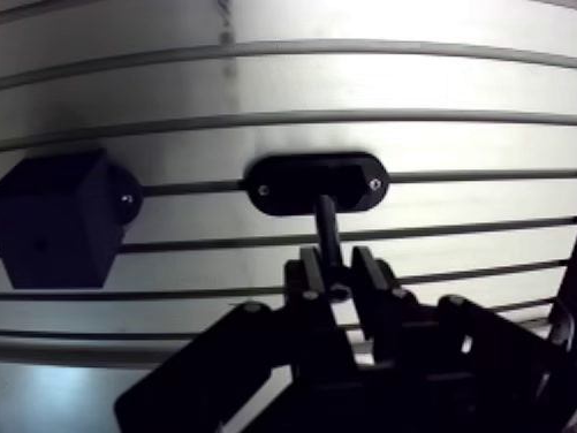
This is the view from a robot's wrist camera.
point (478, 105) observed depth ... 31 cm
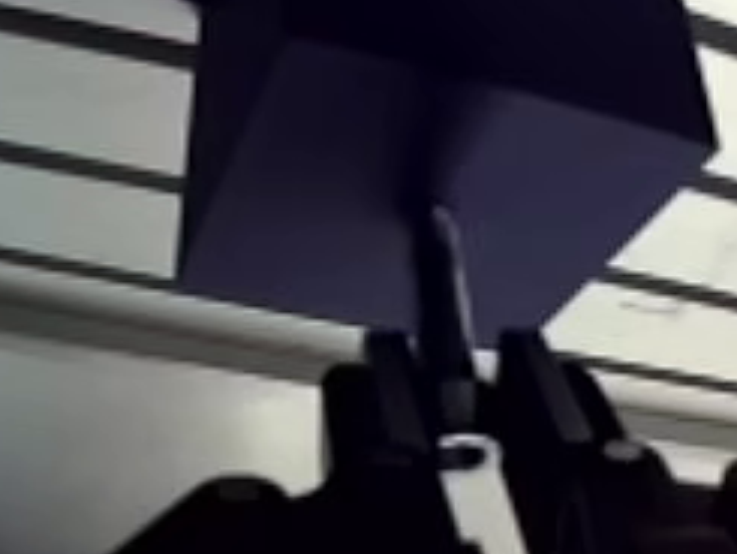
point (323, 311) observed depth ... 23 cm
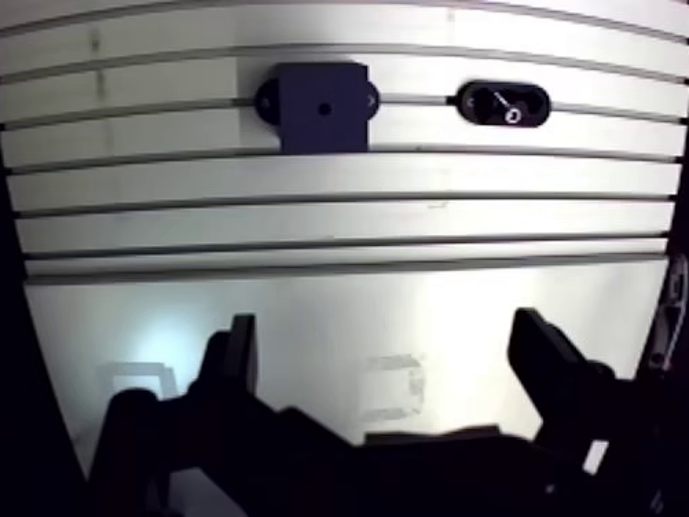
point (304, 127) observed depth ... 43 cm
